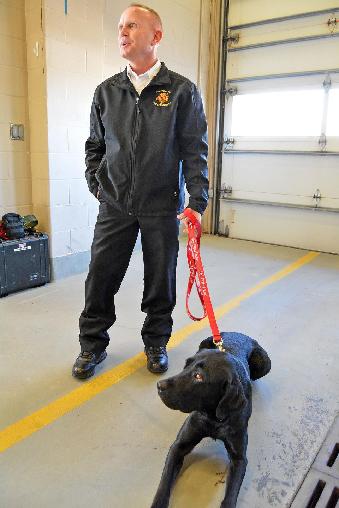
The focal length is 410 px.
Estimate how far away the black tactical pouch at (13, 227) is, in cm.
358.6
